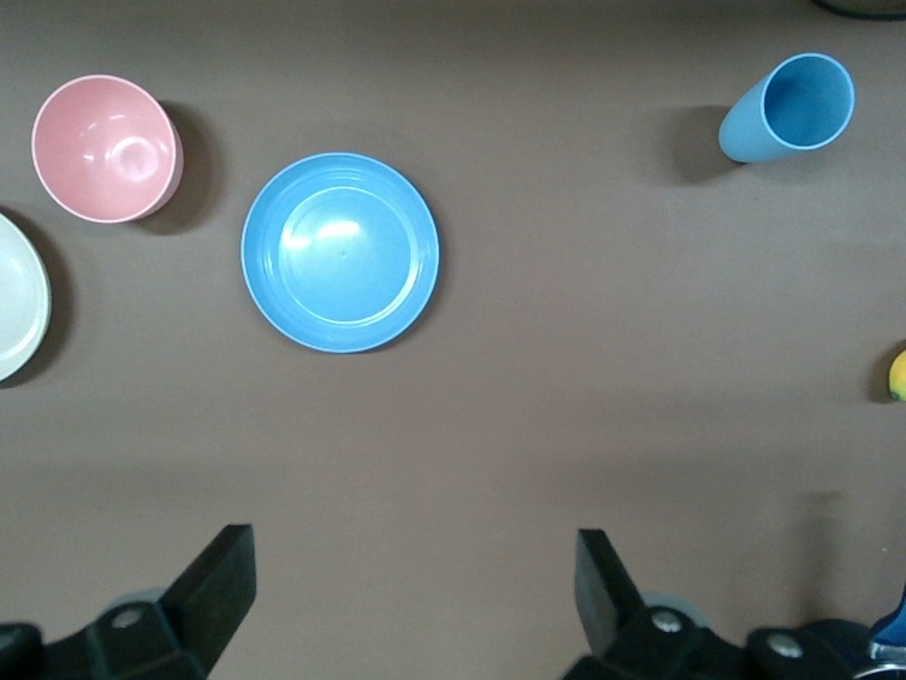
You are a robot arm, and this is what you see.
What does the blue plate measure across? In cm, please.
19.7

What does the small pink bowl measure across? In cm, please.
14.0

